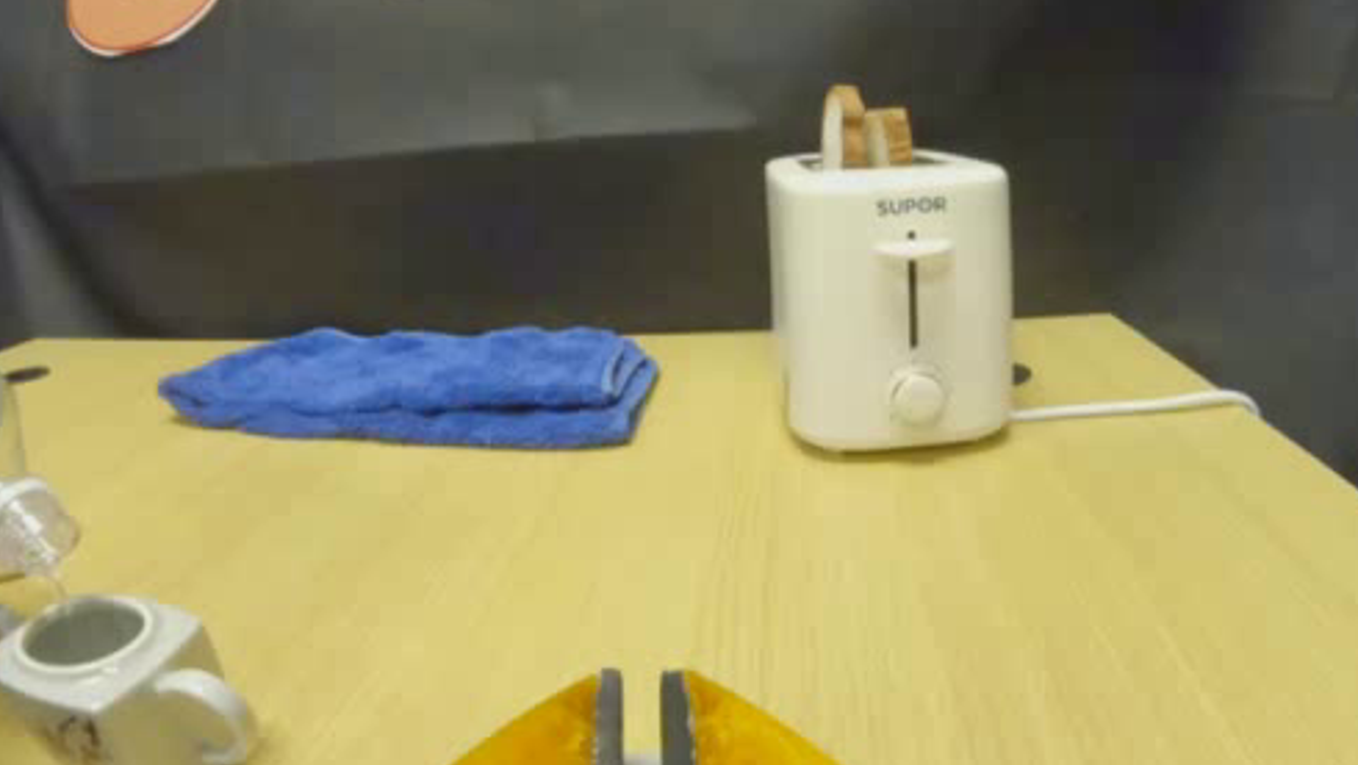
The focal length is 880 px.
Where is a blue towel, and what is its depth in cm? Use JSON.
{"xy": [527, 386], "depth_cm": 54.3}
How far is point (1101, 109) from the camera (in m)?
0.581
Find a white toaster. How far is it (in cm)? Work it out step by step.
Location: (885, 234)
Edges: (773, 305), (1009, 295)
Apparent span = √((1009 - 773)² + (305 - 295)²) = 236 px
Real span ≈ 12.4 cm
Depth = focal length × real span / apparent span = 880 × 12.4 / 236 = 46.2 cm
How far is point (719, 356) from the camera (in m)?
0.671
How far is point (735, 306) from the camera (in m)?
0.705
